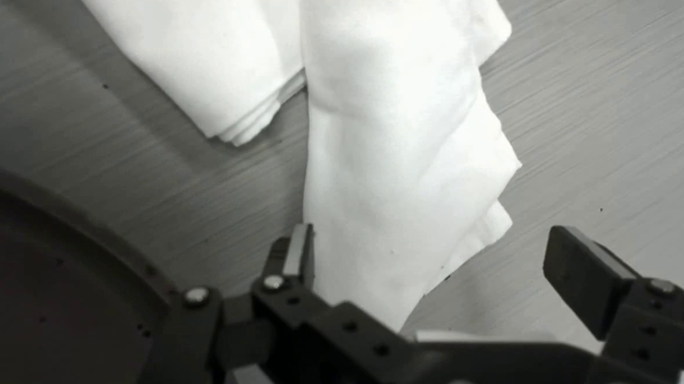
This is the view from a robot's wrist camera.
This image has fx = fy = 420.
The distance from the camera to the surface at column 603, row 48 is 10 inches.
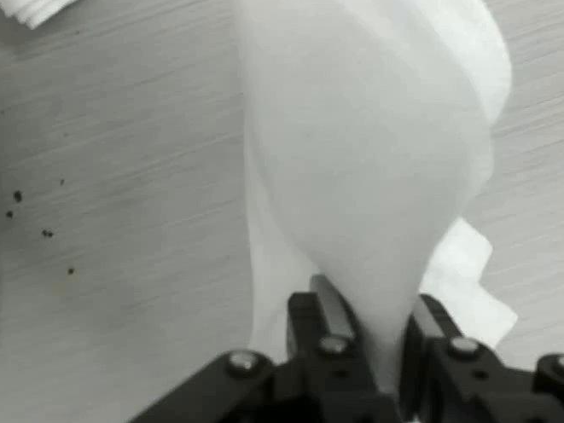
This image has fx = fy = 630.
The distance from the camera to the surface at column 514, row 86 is 15 inches.
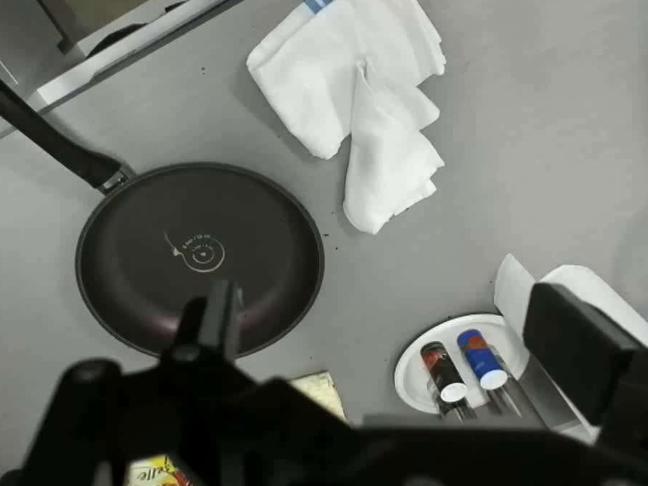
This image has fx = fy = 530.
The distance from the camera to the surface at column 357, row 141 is 25 inches.
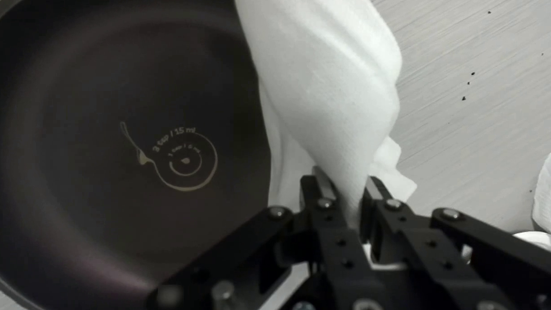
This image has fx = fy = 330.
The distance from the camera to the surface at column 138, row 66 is 11 inches.
